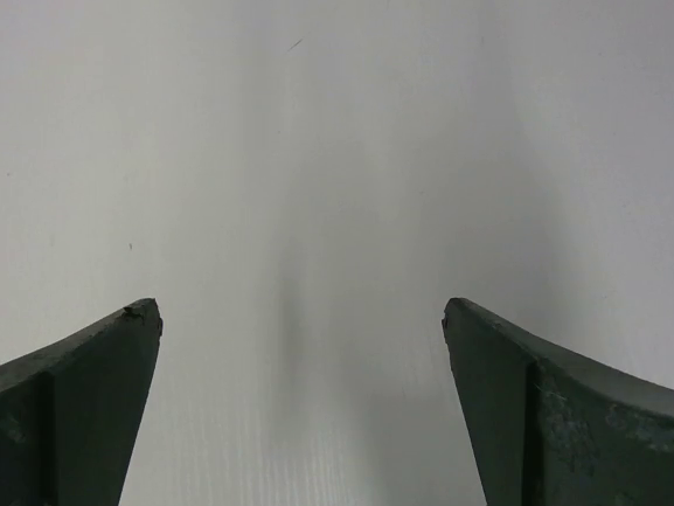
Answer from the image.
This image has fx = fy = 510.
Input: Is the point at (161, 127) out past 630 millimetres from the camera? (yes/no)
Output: no
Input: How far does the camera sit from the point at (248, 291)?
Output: 282 millimetres
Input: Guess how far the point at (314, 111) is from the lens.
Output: 299 millimetres
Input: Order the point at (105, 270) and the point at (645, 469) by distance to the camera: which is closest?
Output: the point at (645, 469)
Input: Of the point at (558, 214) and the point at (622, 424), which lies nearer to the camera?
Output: the point at (622, 424)
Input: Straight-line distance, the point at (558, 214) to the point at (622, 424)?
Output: 198 millimetres
